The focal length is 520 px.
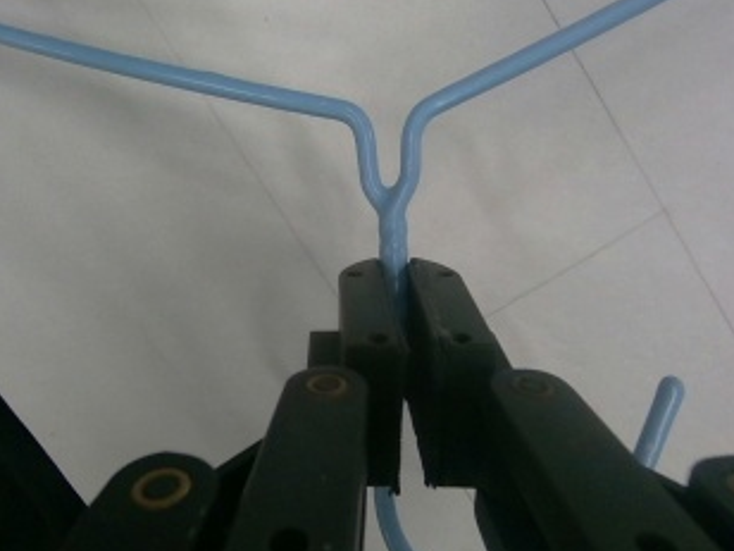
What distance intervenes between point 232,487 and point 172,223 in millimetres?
108

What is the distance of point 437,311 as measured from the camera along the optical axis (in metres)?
0.084

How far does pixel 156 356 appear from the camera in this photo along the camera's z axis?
15.8 cm

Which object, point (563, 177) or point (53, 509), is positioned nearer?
point (563, 177)

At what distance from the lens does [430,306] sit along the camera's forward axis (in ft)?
0.282

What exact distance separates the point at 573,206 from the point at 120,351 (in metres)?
0.143

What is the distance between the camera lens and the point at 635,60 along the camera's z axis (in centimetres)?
14.4

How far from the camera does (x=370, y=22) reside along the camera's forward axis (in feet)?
0.465

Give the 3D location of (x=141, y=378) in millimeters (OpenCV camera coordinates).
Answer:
(-71, 32, 159)

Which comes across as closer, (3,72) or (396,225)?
(396,225)

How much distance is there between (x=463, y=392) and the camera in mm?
75

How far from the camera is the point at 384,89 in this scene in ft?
0.475

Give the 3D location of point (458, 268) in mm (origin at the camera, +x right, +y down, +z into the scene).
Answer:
(27, -2, 153)

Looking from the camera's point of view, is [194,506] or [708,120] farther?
[708,120]

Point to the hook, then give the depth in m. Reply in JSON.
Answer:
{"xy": [661, 416], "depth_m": 0.160}

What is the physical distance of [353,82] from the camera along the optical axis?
0.474 ft

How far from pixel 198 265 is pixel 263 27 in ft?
0.230

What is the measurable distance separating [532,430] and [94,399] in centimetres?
14.7
